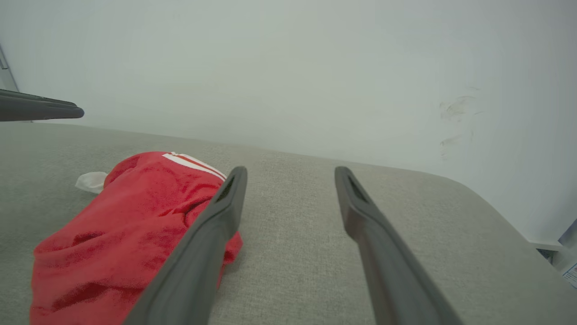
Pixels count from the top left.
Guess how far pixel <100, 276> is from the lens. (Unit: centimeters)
about 13.3 cm
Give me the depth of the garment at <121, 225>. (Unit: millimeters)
about 179 mm
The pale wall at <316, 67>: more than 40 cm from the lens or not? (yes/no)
yes
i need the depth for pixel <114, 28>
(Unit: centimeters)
about 57.2 cm
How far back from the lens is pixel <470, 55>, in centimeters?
about 49.7 cm
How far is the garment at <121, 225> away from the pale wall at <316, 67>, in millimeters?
about 516 mm
